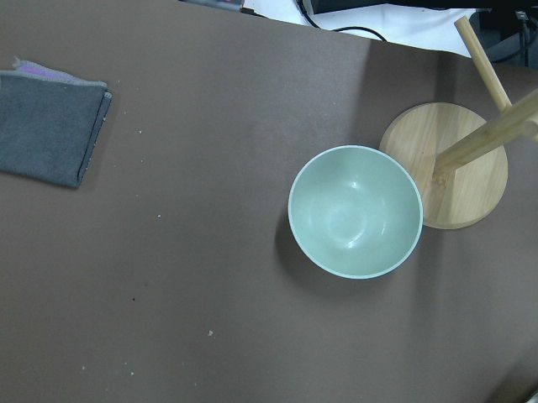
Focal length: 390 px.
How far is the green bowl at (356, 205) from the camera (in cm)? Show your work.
Real span ~ 13.4 cm
Edges: (288, 211), (422, 211)
Apparent span = 422 - 288 = 134 px
Depth = focal length * real span / apparent span = 390 * 13.4 / 134 = 39.0 cm
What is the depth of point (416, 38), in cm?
60.9
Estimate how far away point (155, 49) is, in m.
0.47
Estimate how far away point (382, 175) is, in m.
0.41
